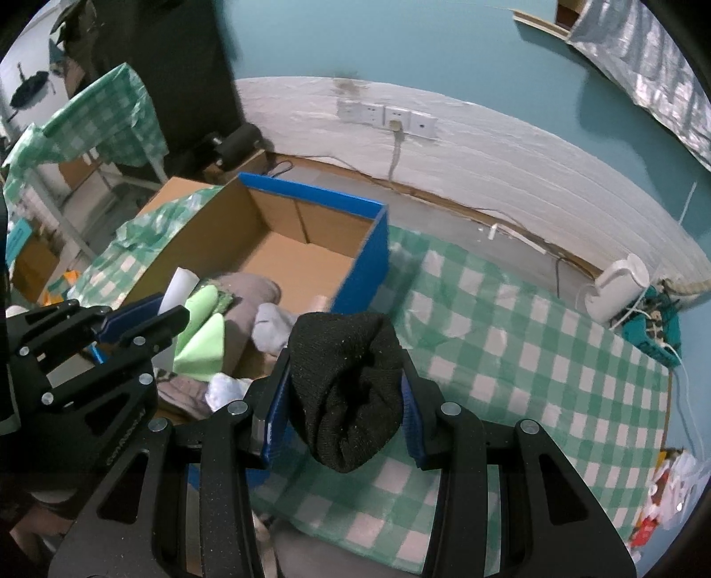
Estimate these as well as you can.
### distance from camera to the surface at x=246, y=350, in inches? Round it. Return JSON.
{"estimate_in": 12}

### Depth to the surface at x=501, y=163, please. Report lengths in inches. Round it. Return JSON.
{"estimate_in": 26}

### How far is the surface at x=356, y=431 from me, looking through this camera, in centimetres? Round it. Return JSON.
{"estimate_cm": 9}

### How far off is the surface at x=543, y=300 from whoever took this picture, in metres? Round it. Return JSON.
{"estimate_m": 0.31}

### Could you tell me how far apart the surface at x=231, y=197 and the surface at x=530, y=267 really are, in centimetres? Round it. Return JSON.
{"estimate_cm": 90}

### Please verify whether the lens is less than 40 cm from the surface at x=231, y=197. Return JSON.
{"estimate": true}

